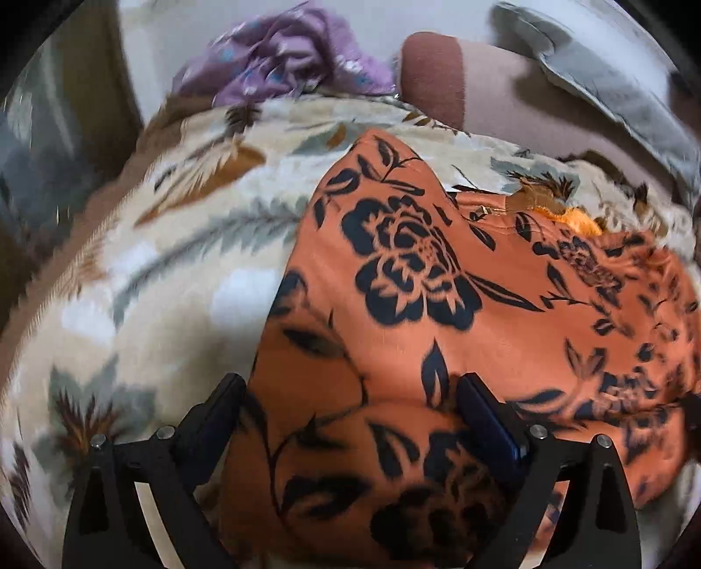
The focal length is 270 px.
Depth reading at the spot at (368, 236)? That's 0.133 m.
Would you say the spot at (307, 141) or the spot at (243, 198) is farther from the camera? The spot at (307, 141) is more distant.
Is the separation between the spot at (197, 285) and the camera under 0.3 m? Yes
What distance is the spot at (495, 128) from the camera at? Looks like 0.328 m.
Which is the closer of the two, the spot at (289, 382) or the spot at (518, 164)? The spot at (289, 382) is nearer.
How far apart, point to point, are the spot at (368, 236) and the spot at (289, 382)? That's roughly 0.080 m.
